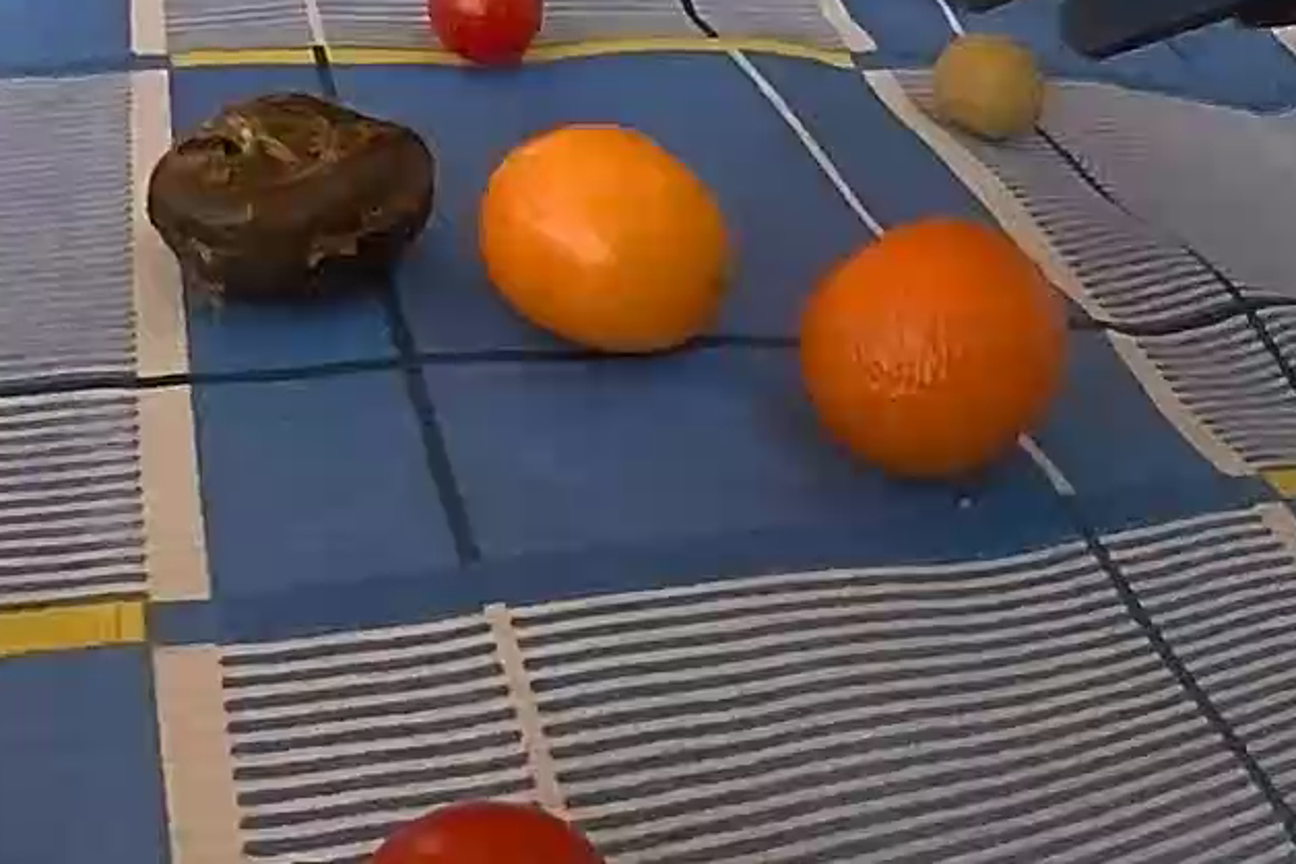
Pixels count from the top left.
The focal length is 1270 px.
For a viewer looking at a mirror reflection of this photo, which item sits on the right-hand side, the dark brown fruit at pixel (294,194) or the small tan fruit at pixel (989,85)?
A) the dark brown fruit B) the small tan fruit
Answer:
A)
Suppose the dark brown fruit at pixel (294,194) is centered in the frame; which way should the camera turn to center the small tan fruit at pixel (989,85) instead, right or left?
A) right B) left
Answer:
A)
